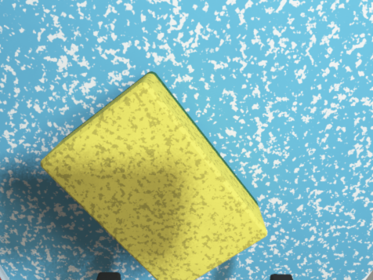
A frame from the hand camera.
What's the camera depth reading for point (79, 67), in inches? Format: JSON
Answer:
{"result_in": 8.0}
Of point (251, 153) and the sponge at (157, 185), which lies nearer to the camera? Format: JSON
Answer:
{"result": "sponge at (157, 185)"}
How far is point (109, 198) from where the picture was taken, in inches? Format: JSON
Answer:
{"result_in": 7.5}
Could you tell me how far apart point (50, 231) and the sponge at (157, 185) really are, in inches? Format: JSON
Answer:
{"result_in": 4.0}
